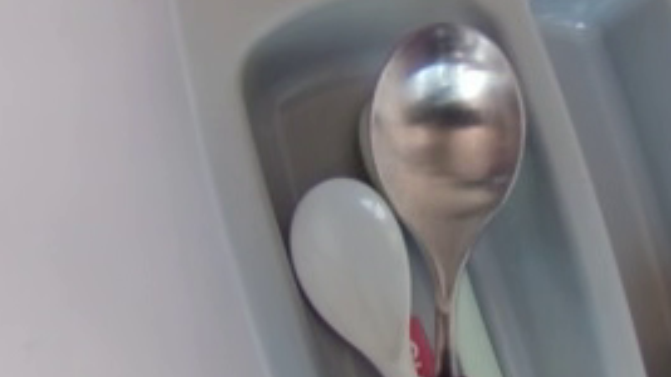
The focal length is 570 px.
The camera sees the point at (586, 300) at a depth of one hundred nine millimetres.
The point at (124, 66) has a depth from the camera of one hundred fifty millimetres.
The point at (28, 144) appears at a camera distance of one hundred forty-three millimetres.
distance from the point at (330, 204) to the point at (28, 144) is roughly eighty-seven millimetres
